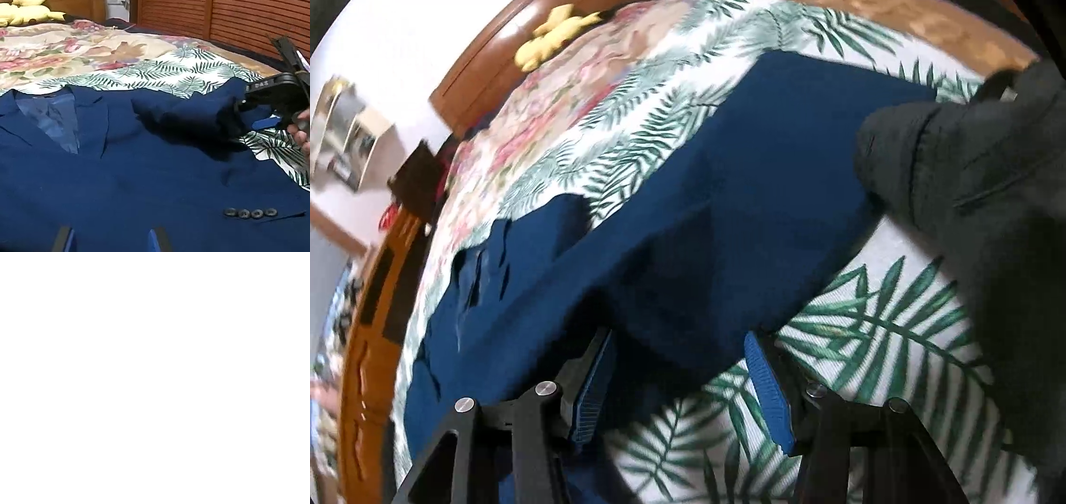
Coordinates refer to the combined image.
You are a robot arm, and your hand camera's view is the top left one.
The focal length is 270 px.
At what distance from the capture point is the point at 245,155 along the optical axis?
36.5 centimetres

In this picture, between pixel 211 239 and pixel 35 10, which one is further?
pixel 35 10

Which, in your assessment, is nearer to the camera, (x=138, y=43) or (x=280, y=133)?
(x=280, y=133)

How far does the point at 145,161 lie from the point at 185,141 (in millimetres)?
81

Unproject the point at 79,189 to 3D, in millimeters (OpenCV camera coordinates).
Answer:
(-78, 64, 261)

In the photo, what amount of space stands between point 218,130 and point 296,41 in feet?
2.356

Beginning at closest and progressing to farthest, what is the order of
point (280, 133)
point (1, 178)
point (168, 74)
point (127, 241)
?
point (127, 241), point (1, 178), point (280, 133), point (168, 74)

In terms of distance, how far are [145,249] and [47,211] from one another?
100 mm

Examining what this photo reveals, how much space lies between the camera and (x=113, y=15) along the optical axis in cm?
210.4

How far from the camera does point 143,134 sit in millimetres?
399

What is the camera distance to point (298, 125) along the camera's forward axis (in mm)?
339

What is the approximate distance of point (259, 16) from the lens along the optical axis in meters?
0.957

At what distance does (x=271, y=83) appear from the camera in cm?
34.3

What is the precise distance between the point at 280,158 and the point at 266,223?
0.177m

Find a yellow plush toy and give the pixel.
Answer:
(22, 11)

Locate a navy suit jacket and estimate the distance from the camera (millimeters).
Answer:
(100, 182), 274 millimeters

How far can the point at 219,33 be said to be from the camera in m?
1.163

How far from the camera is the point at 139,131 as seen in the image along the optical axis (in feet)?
1.328

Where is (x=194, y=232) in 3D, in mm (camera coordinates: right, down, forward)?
(36, 90, 214)
